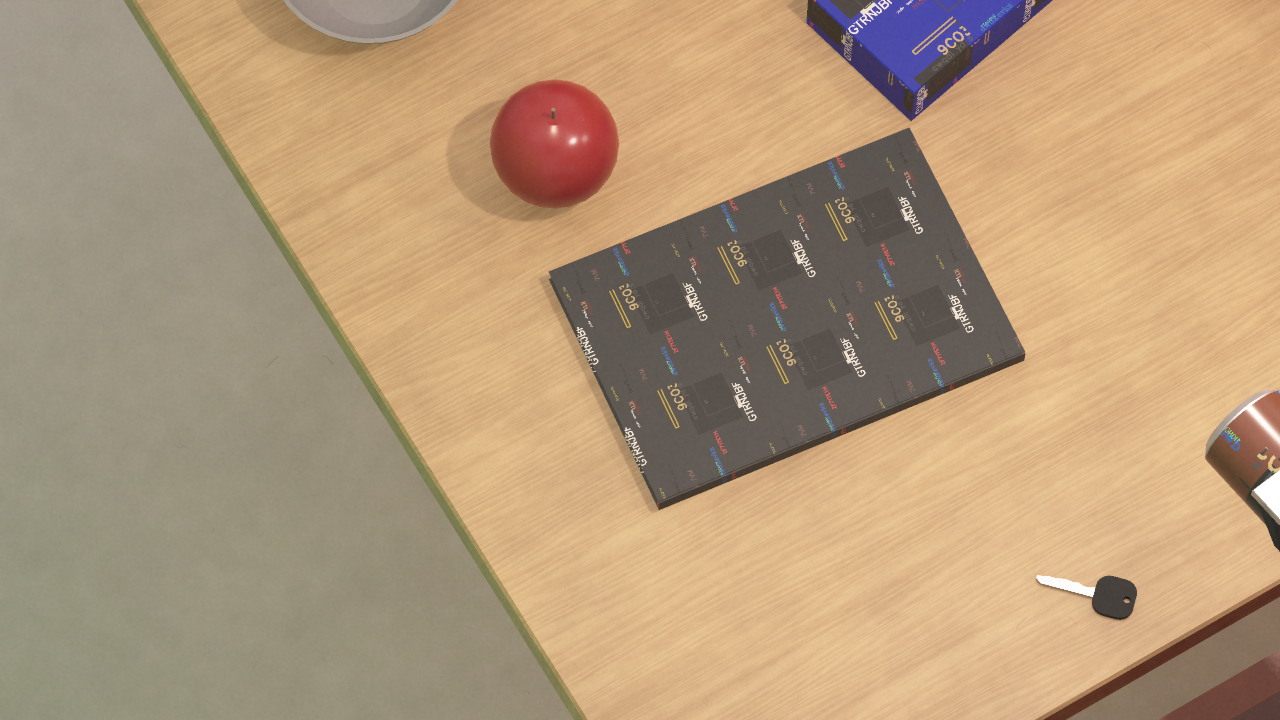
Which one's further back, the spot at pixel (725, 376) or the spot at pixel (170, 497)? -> The spot at pixel (170, 497).
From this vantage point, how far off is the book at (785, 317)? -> 2.92 meters.
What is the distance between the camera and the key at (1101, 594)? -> 2.86 meters.
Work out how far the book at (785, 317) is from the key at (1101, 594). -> 0.25 meters.
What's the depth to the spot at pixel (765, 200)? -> 2.95 meters.
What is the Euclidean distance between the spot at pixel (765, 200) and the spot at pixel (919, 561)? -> 0.24 meters.
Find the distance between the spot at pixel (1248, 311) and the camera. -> 2.93 meters.
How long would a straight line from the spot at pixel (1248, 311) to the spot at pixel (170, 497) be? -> 0.94 meters.
